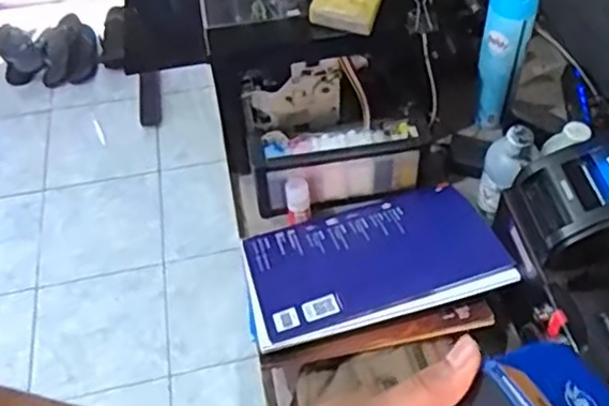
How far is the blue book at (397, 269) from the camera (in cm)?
87.2
